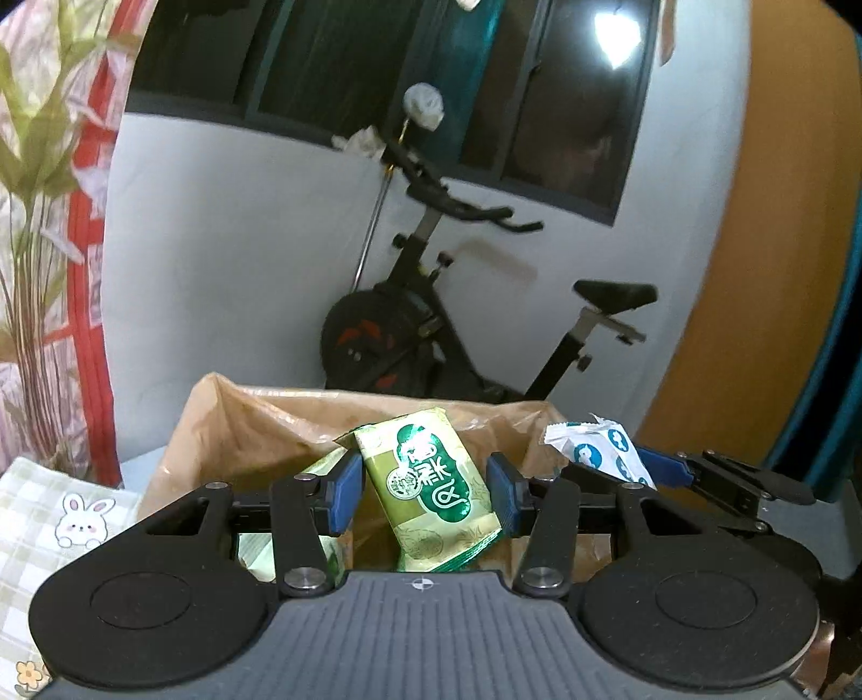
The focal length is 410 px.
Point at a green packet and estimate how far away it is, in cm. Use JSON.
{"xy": [432, 492], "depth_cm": 13.9}
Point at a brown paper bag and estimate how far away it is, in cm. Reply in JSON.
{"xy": [241, 436], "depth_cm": 27.2}
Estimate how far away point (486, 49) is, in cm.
137.2
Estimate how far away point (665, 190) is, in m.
1.01
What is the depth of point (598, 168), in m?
1.17
